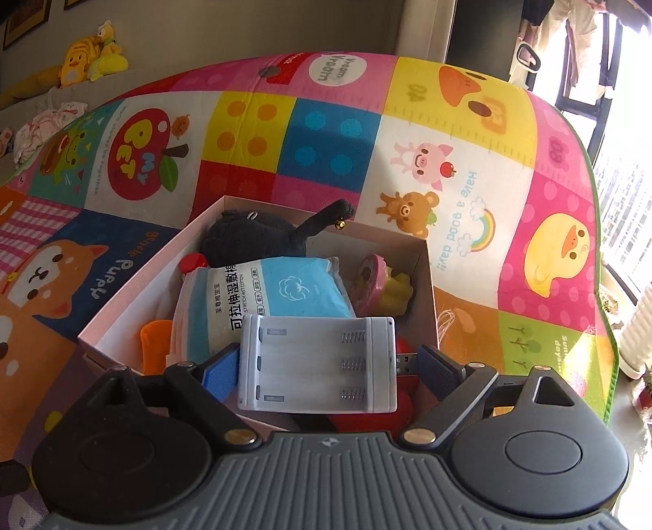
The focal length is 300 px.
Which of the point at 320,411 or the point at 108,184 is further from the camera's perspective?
the point at 108,184

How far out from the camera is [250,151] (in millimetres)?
325

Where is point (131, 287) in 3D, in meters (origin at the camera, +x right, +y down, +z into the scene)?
(-0.128, 0.008, 0.165)

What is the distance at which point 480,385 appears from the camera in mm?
76

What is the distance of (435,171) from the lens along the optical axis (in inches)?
12.42

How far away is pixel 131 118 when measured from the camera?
326 mm

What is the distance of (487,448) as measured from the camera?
0.048 meters

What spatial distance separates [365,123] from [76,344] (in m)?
0.363

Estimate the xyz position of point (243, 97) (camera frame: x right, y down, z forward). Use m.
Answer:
(-0.106, -0.218, 0.316)

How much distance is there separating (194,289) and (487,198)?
320mm

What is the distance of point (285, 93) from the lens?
0.314 metres

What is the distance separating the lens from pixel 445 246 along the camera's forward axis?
0.344 metres

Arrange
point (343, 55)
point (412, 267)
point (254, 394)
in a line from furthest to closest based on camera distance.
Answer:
point (343, 55) > point (412, 267) > point (254, 394)

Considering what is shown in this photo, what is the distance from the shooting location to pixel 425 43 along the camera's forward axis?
428mm

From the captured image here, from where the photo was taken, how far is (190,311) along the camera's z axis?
0.166m

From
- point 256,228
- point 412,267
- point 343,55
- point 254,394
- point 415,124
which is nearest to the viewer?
point 254,394

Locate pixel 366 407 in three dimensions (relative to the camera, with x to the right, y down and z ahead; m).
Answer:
(0.015, 0.054, 0.115)

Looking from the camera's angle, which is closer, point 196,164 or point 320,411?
point 320,411

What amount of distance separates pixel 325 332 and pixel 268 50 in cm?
118.2

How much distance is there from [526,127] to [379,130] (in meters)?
0.197

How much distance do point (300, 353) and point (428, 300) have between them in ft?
0.372

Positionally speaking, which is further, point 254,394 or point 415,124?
point 415,124

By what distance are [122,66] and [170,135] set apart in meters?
1.039
